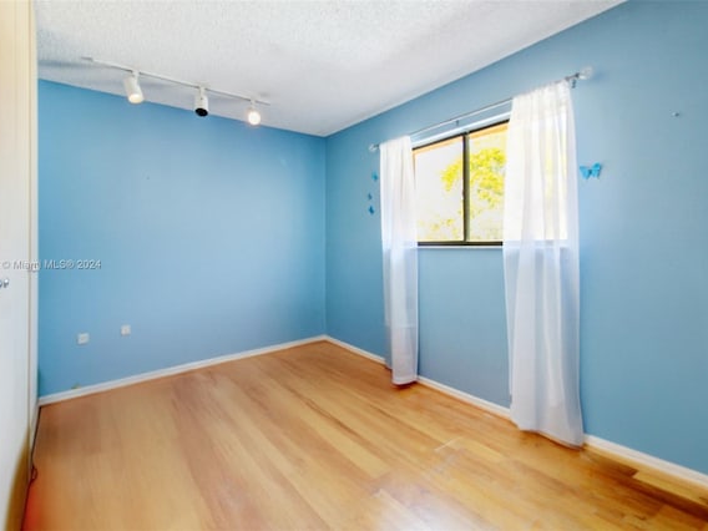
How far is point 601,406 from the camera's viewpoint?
2.05m

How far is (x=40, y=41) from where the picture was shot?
6.79 feet

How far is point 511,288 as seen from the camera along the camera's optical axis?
236cm

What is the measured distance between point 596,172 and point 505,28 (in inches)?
40.8

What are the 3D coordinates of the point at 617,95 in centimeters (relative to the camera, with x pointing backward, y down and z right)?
(-195, -95, 146)

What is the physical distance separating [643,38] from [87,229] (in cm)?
394

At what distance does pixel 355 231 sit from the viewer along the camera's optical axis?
3.79 metres

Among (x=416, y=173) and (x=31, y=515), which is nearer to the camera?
(x=31, y=515)

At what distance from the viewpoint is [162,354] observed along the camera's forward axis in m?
3.11

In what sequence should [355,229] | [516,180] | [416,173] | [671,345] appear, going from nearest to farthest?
[671,345], [516,180], [416,173], [355,229]

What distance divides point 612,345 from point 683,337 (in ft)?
1.00

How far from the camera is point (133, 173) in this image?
2922 mm

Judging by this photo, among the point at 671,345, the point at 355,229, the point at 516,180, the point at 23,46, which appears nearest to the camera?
the point at 23,46

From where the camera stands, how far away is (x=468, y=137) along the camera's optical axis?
8.96 ft

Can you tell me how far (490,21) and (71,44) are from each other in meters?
2.64

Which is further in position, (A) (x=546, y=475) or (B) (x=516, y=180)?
(B) (x=516, y=180)

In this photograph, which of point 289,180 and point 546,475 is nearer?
point 546,475

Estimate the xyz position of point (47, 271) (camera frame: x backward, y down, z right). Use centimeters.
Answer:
(-255, 5, -240)

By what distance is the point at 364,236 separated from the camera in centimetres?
368

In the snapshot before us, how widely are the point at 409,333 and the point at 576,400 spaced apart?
1.27 meters

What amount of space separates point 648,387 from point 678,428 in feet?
0.69

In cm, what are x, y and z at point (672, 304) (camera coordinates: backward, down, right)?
(-182, 20, 164)

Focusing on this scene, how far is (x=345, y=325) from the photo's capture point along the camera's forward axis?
156 inches
